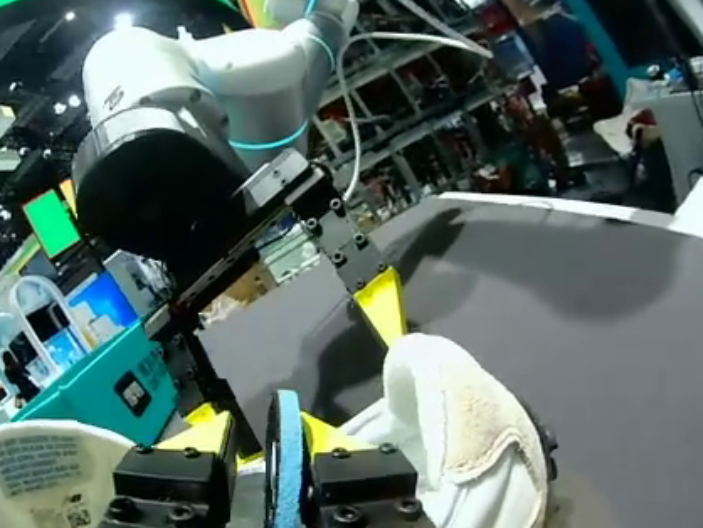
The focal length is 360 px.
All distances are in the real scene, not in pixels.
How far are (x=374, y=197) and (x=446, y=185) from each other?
561mm

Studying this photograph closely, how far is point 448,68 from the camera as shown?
217.0 centimetres

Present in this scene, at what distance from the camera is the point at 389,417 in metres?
0.117

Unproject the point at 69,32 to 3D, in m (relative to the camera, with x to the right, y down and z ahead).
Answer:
(-3.697, -3.468, 3.042)

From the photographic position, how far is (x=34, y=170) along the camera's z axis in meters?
4.778

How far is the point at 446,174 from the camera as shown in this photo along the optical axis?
7.817ft

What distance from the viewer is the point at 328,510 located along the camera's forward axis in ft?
0.213

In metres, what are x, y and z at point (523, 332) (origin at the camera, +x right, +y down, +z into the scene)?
(0.139, 0.050, 0.255)

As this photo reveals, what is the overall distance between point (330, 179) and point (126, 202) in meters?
0.096

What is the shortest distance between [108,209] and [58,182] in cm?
791.6

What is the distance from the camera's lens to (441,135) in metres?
2.296

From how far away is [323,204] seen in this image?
162 millimetres

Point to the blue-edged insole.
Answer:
(285, 498)

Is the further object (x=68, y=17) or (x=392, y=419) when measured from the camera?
(x=68, y=17)

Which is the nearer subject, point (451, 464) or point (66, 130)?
point (451, 464)

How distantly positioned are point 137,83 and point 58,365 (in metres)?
6.335

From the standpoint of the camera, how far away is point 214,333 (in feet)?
2.652

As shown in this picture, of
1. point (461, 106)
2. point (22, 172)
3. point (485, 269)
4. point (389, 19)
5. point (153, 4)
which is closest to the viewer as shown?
point (485, 269)
